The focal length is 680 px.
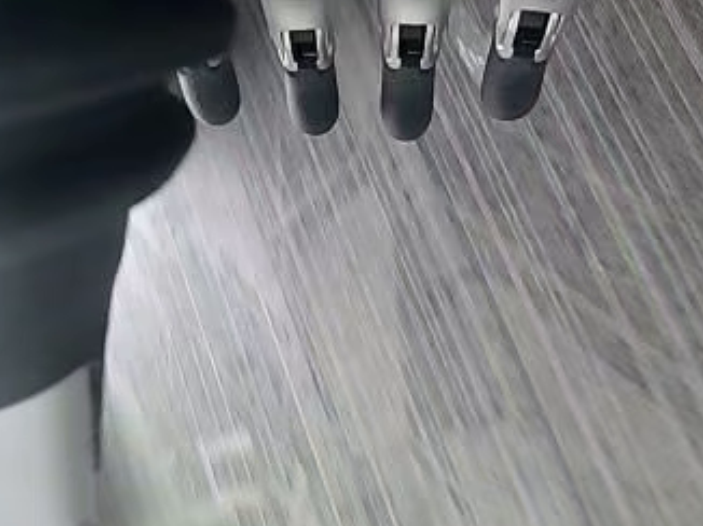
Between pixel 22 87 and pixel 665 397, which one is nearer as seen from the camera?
pixel 22 87

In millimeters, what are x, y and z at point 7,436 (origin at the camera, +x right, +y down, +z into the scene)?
(-32, 16, 64)

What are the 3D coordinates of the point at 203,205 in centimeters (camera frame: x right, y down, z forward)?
(-30.2, -11.6, 137.0)

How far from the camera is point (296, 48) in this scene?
0.157 metres

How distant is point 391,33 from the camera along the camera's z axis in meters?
0.156

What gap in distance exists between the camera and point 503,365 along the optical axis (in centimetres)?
84.8

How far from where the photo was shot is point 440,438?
96.3 cm

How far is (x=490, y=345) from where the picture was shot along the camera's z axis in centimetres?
85.7

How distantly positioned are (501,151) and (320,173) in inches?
13.97

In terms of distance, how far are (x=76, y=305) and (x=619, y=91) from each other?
0.680 m

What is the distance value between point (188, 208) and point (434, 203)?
0.714 m

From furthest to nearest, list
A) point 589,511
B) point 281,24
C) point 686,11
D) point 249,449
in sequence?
point 249,449 → point 589,511 → point 686,11 → point 281,24

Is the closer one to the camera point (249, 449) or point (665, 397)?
point (665, 397)

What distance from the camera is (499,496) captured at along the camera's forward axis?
901 mm

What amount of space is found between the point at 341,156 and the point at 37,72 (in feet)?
3.159

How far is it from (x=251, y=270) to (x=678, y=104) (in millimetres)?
835

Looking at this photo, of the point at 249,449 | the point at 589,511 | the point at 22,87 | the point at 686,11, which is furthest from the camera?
the point at 249,449

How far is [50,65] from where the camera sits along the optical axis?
0.051m

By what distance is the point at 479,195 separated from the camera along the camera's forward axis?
0.819 meters

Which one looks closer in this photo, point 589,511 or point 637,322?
point 637,322

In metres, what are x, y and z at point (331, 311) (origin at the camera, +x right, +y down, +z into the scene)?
(-0.034, 0.078, 1.103)

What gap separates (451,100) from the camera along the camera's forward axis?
820 mm
